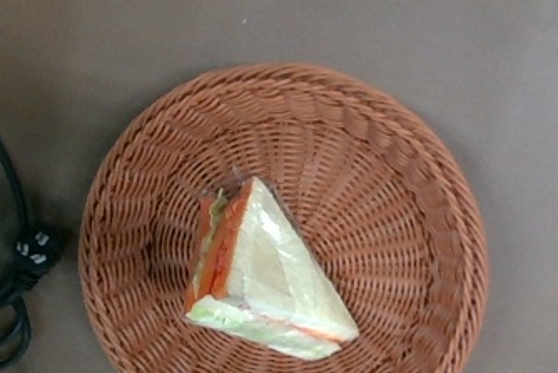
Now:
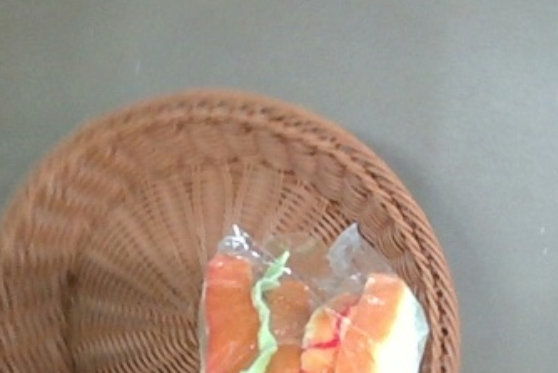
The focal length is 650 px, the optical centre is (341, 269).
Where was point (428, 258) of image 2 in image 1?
[472, 240]
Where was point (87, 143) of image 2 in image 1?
[199, 92]
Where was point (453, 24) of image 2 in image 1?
[532, 33]
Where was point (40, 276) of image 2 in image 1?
[137, 194]
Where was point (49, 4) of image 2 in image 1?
out of view
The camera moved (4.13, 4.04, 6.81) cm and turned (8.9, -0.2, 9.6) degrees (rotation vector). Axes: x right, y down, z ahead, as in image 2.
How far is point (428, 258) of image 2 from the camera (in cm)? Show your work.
Match in image 1: (472, 240)
Lens distortion: small
With the camera's turn undone = (472, 240) rotated by (-8.9, 0.2, -9.6) degrees = (476, 319)
Disparity in y = 319 - 258 = 61 px
Pixels from centre = 319 - 269 = 50 px
Depth = (focal length × move down - pixels from centre × move ahead) / disparity = (650 × 4.04 - 50 × 6.81) / 61 = (2626 - 340.5) / 61 = 2285.5 / 61 = 37.5 cm
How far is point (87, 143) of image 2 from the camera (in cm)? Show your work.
Match in image 1: (199, 92)
Lens distortion: small
With the camera's turn undone = (199, 92) rotated by (-8.9, 0.2, -9.6) degrees = (187, 221)
Disparity in x = 187 - 87 = 100 px
Pixels from centre = 187 - 341 = -154 px
Depth = (focal length × move right - pixels from centre × move ahead) / disparity = (650 × 4.13 - (-154) × 6.81) / 100 = (2684.5 - (-1048.74)) / 100 = 3733.24 / 100 = 37.3 cm
